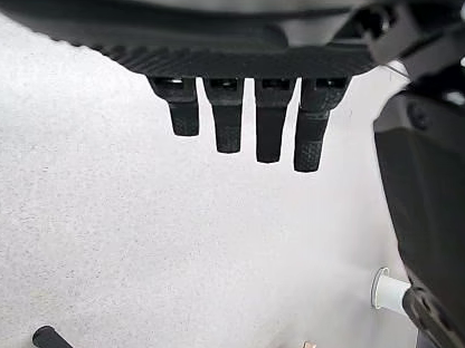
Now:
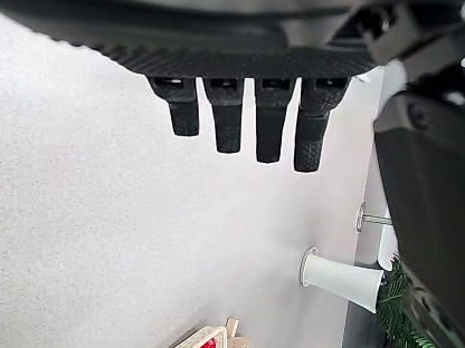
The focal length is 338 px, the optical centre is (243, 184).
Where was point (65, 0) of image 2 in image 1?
on the gripper
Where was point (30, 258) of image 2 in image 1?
[141, 284]
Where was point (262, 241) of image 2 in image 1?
[335, 262]
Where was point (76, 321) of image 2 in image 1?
[176, 345]
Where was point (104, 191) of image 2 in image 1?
[200, 218]
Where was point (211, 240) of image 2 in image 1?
[290, 262]
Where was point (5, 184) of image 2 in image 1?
[123, 216]
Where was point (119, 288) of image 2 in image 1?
[211, 312]
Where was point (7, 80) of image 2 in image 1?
[127, 121]
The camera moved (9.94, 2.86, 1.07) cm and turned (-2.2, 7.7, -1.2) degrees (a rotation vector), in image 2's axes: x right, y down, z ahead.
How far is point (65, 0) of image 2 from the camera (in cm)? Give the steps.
Same point in image 1: it moves with the camera, so can't triangulate
Estimated depth: about 5.2 cm
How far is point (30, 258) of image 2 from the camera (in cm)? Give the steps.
Same point in image 1: (141, 284)
Lens distortion: small
With the camera's turn undone = (141, 284) rotated by (2.2, -7.7, 1.2) degrees = (88, 272)
Shift in x = 88 - 30 = 58 px
Pixels from centre = 88 - 243 = -155 px
Depth = (focal length * move right - pixels from centre * move ahead) / shift = (338 * 9.94 - (-155) * 1.07) / 58 = (3359.72 - (-165.85)) / 58 = 3525.57 / 58 = 60.8 cm
